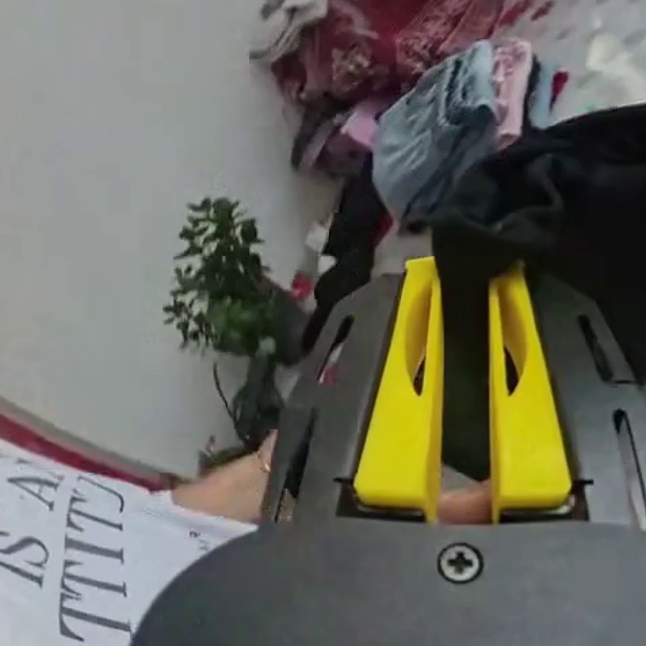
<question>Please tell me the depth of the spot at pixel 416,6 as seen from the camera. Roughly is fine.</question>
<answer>Estimated at 45 in.</answer>
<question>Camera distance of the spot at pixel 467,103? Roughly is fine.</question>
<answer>I'd estimate 23 in.</answer>
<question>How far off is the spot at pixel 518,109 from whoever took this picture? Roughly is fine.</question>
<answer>Maybe 23 in.</answer>
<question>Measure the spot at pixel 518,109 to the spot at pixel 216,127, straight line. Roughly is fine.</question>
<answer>Somewhere around 55 in.</answer>
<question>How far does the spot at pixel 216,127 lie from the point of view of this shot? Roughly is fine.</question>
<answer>Estimated at 62 in.</answer>
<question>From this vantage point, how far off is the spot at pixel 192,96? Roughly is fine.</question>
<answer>I'd estimate 60 in.</answer>
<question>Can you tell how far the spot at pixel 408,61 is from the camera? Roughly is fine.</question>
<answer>It's roughly 44 in from the lens.</answer>
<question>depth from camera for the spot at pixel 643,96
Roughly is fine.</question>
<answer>Close to 16 in.</answer>
